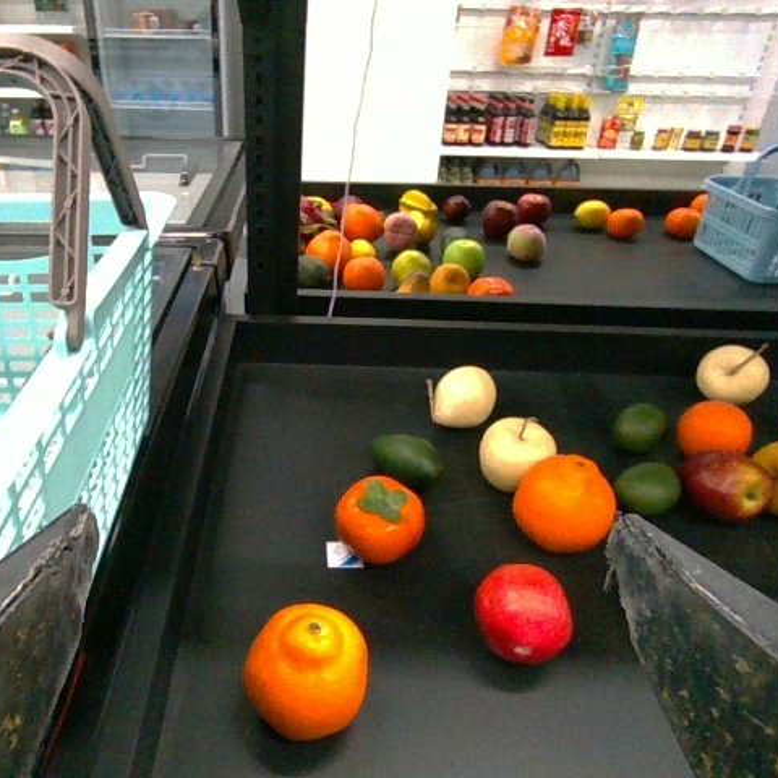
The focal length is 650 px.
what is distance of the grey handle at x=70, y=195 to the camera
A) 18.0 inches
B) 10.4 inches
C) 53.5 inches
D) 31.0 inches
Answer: B
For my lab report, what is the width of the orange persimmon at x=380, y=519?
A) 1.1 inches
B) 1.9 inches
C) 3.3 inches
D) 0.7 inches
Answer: C
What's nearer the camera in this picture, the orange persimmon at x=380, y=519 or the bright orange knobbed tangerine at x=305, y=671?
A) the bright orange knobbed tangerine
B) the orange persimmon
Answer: A
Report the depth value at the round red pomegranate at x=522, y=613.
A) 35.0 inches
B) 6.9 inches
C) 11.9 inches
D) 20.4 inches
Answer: D
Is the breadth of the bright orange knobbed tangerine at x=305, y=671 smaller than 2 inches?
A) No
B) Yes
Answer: A
